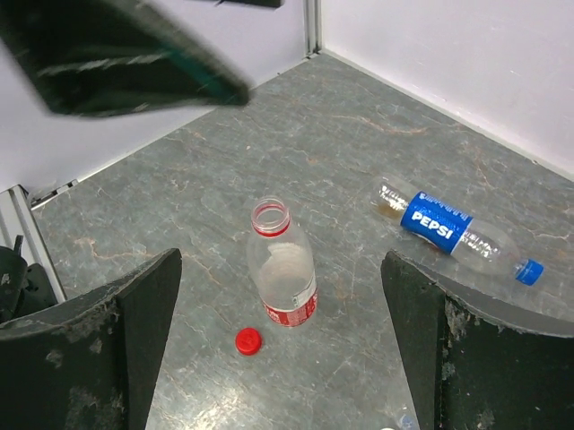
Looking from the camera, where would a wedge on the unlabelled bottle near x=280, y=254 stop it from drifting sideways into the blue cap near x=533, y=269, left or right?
Right
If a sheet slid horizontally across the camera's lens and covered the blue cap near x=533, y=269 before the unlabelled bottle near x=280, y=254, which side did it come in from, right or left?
Right
